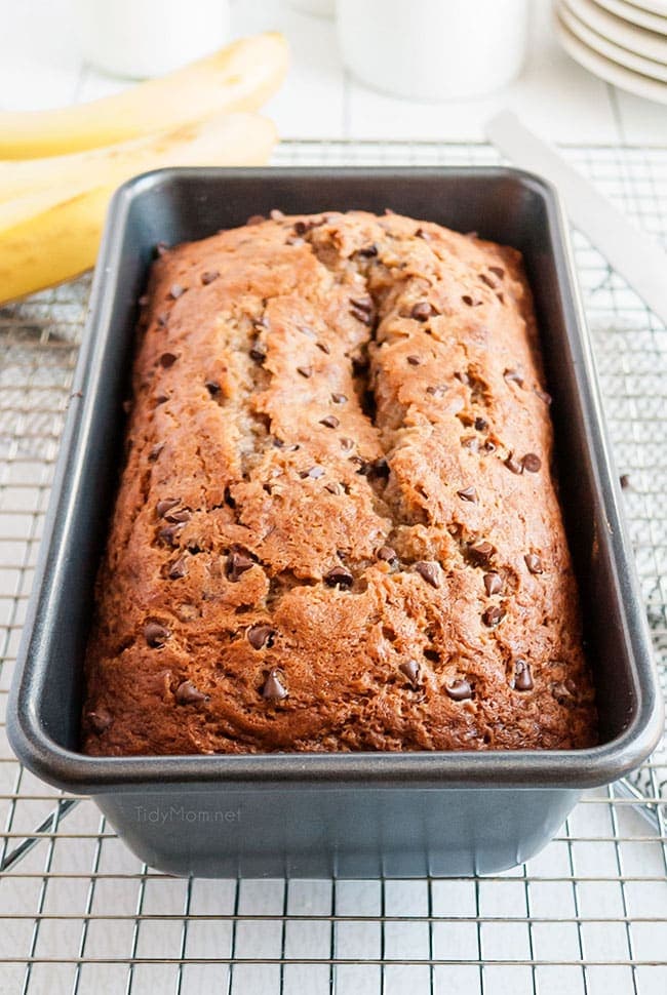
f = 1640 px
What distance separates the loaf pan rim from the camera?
0.368 meters
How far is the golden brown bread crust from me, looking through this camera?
0.429 meters
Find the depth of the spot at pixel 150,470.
0.454 meters
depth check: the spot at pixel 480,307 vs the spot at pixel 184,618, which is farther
the spot at pixel 480,307
